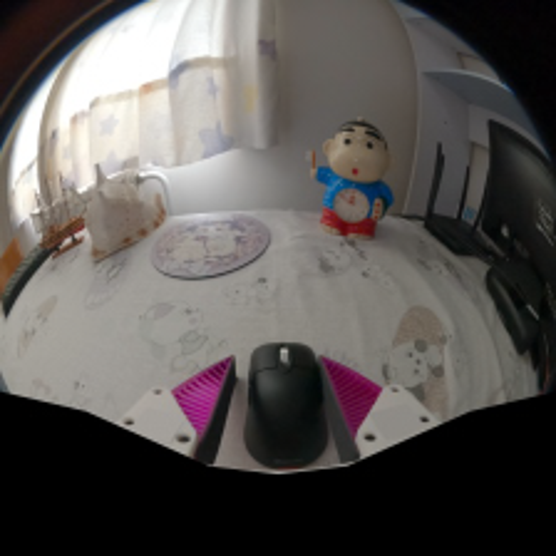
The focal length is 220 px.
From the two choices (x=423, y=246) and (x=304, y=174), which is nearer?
(x=423, y=246)

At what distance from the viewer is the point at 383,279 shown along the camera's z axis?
11.98 inches

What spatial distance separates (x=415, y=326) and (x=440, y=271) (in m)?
0.170

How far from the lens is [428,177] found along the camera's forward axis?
56.5cm

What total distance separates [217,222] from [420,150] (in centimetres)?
69.0

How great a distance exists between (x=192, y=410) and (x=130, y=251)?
38.9 centimetres

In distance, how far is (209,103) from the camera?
1.351 feet

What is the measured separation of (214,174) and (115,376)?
2.200 ft

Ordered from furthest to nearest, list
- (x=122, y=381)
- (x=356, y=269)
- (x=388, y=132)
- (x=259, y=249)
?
(x=388, y=132) → (x=259, y=249) → (x=356, y=269) → (x=122, y=381)

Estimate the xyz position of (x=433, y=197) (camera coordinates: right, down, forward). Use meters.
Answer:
(0.392, -0.202, 0.415)

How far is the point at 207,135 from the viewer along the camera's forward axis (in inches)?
18.30

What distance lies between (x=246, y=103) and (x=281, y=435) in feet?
2.259

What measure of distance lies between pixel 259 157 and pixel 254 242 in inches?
16.15

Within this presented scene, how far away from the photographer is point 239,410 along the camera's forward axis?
16.6cm

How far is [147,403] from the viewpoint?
7.8cm

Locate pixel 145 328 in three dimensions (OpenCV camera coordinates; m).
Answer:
(-0.165, 0.064, 0.227)

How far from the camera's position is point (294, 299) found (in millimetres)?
274

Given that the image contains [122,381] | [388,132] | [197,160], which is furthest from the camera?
[388,132]

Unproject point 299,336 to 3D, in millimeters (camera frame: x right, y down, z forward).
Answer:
(23, 65, 231)

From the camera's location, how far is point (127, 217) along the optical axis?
35.1 cm

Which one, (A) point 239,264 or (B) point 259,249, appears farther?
(B) point 259,249

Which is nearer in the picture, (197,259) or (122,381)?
(122,381)

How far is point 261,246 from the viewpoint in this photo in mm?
361
